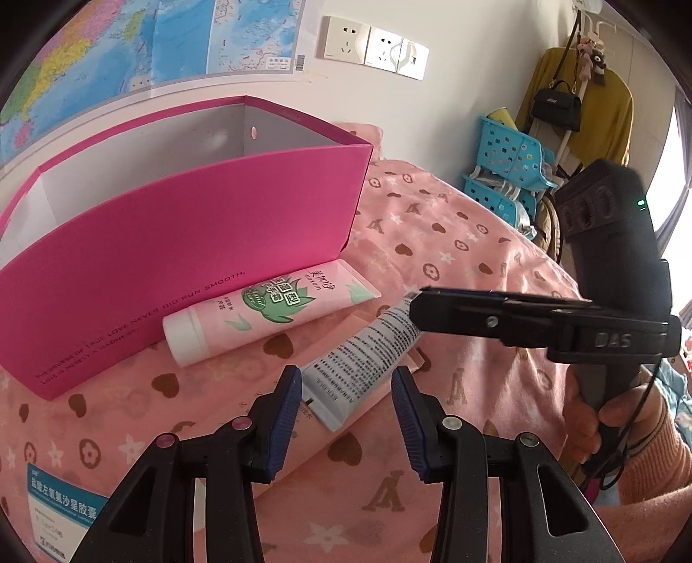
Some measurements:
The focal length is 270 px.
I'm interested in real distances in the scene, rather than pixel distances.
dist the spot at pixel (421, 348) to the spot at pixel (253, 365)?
About 113 mm
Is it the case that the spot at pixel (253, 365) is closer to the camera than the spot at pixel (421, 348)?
Yes
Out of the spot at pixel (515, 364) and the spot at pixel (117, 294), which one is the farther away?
The spot at pixel (515, 364)
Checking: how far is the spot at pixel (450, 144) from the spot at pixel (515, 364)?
About 674 mm
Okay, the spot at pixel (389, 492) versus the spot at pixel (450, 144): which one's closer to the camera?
The spot at pixel (389, 492)
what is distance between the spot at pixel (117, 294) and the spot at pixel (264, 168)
About 104 mm
